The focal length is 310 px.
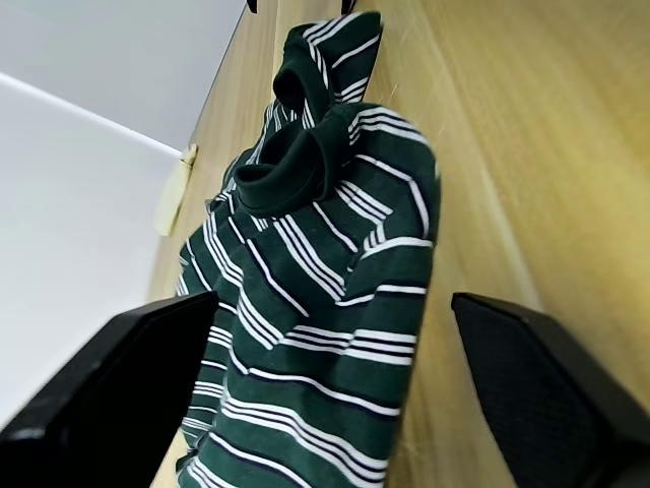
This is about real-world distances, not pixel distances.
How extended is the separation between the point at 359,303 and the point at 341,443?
56mm

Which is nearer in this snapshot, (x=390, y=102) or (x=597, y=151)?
(x=597, y=151)

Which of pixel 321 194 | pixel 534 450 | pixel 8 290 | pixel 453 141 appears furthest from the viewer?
pixel 8 290

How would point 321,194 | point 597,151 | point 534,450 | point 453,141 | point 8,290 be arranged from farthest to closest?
point 8,290, point 321,194, point 453,141, point 597,151, point 534,450

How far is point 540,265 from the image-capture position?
9.7cm

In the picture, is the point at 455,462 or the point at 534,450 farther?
the point at 455,462

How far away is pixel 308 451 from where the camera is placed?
0.127m

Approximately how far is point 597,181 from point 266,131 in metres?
0.259

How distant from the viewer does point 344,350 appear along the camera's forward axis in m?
0.138

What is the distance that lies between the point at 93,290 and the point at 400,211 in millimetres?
736

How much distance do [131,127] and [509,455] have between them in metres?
1.046

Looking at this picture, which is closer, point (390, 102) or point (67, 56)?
point (390, 102)

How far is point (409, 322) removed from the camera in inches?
4.81

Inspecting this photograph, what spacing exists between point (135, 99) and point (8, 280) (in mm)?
508

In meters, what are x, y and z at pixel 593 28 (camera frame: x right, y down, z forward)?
(0.087, -0.078, 0.099)

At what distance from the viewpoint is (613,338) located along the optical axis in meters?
0.079

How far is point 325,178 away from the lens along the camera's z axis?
16.7cm

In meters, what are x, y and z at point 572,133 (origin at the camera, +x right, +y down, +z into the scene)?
(0.078, -0.042, 0.098)

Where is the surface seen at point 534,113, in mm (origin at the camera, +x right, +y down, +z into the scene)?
(73, -53, 109)

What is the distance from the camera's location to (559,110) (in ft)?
0.338

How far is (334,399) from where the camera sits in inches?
5.09

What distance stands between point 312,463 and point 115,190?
2.765ft

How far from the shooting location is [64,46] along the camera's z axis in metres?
0.674
